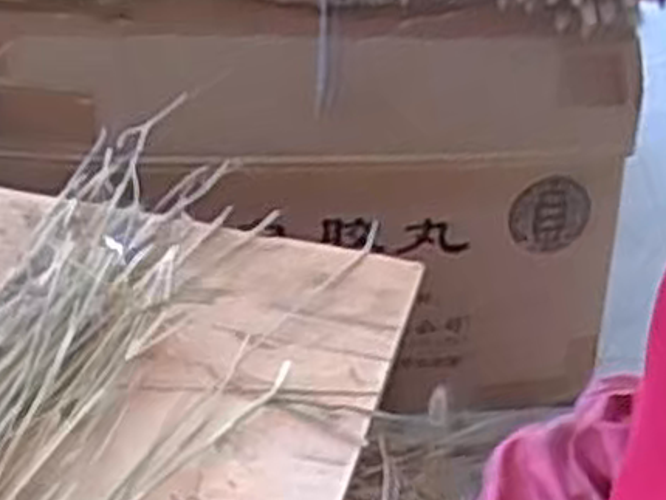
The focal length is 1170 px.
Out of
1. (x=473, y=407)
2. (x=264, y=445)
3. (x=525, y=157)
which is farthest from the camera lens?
(x=473, y=407)

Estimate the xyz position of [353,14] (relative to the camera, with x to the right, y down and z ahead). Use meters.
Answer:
(0.021, -0.231, 1.168)

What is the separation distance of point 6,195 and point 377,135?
20.01 inches

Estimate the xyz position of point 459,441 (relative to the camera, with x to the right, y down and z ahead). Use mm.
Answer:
(149, 227, 1371)

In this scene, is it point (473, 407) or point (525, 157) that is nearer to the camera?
point (525, 157)

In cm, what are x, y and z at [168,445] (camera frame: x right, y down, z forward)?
(-8.6, 10.2, 61.1)

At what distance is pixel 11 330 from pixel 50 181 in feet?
2.137

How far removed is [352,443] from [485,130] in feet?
2.190

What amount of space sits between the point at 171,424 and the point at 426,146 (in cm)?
68.3

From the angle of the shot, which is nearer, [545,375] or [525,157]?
[525,157]

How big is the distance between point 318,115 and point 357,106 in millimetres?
41

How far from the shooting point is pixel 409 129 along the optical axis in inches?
48.70

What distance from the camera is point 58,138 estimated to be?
1235 millimetres

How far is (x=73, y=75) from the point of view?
1182mm

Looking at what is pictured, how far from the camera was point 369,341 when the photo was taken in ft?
2.334

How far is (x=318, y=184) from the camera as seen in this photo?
125.8cm

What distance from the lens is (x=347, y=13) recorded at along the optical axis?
3.832 feet

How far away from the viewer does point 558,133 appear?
1252 mm

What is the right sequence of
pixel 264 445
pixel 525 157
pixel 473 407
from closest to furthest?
pixel 264 445
pixel 525 157
pixel 473 407

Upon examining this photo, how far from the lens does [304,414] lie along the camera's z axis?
64.7cm

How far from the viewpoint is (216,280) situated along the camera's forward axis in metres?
0.760

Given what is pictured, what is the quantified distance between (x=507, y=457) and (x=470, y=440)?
40.51 inches
